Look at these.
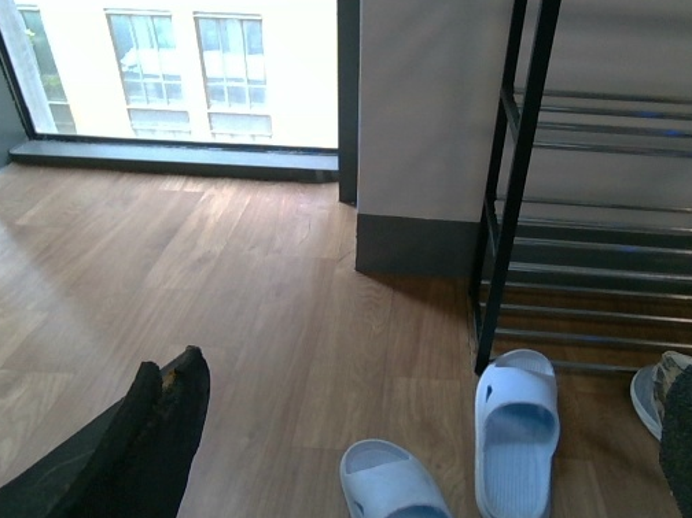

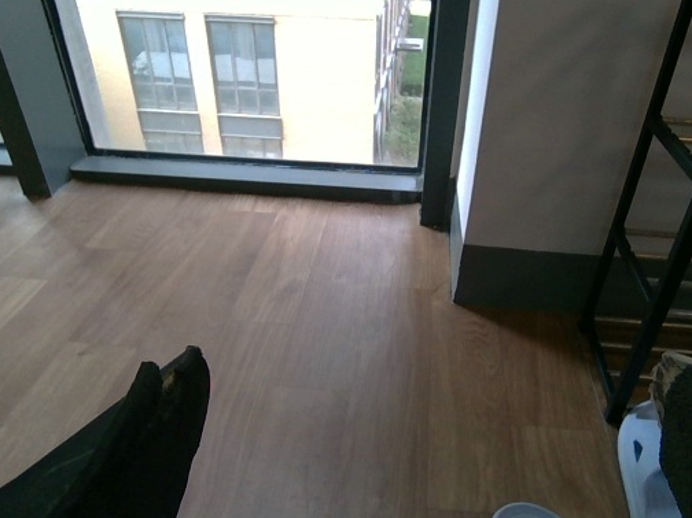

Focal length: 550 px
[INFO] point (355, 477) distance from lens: 25.1 inches
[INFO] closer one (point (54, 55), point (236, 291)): Point (236, 291)
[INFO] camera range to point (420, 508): 23.7 inches
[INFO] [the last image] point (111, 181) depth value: 48.8 inches
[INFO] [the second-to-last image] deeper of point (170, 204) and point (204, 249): Point (170, 204)
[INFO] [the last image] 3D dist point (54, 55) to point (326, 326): 32.8 inches
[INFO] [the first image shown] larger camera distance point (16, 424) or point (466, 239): Point (466, 239)
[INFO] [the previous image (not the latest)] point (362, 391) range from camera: 28.9 inches
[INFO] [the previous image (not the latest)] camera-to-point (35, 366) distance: 31.3 inches
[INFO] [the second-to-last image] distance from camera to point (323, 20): 51.2 inches
